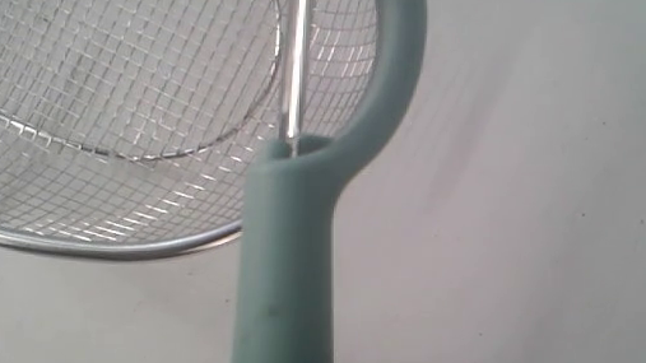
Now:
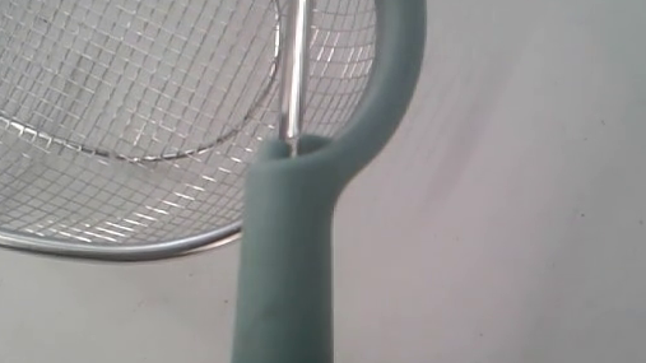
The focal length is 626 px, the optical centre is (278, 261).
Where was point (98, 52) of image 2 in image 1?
[99, 51]
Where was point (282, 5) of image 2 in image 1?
[282, 4]
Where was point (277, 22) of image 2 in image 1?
[277, 21]
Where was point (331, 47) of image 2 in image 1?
[332, 47]
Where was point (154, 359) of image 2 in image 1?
[154, 359]
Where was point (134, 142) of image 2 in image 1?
[134, 140]
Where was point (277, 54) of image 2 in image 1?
[277, 53]
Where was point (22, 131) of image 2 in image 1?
[22, 130]
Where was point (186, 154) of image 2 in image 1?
[186, 153]
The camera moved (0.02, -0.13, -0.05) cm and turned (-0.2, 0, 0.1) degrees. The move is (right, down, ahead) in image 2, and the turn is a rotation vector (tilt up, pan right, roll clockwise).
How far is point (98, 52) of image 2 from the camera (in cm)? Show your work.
Same point in image 1: (99, 51)
Lens distortion: small
With the camera's turn undone = (99, 51) rotated by (0.2, 0, -0.1) degrees = (98, 49)
Disparity in y = 49 - 52 = -3 px, too small to triangulate
Depth by eye ~ 28.1 cm
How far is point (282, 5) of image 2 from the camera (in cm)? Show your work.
Same point in image 1: (282, 4)
Lens distortion: small
With the camera's turn undone = (282, 4) rotated by (0.2, 0, -0.1) degrees = (282, 1)
Disparity in y = 1 - 5 = -4 px, too small to triangulate
Depth by eye ~ 27.2 cm
